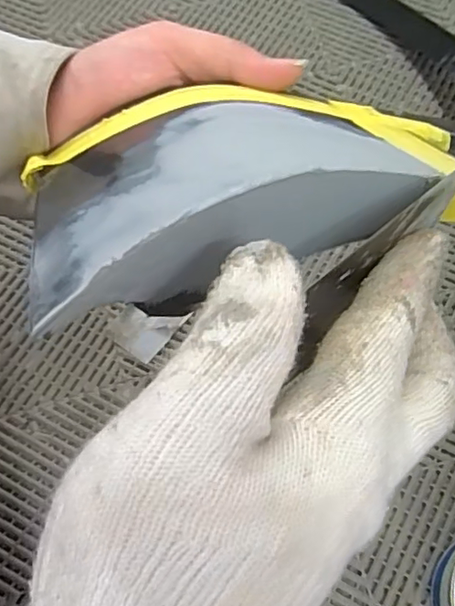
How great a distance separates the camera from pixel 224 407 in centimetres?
12.1

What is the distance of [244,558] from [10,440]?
581mm

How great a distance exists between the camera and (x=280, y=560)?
0.120 m

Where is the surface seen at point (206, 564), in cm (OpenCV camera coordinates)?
(-0.5, 5.7, 11.3)

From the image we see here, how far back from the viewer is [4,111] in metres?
0.254

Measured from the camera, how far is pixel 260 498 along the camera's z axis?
0.119 metres

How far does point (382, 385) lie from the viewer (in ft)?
0.491

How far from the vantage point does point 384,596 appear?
518 millimetres

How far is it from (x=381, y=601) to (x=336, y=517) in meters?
0.479

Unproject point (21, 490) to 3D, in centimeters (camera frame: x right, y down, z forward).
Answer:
(-22.7, 21.0, 60.4)

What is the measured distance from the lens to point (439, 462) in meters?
0.572

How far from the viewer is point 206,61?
0.270m

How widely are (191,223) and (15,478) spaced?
54.4 cm

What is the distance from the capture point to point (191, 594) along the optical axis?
11.3 centimetres

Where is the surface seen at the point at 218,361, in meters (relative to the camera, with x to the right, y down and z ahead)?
(-0.002, 0.014, 0.125)
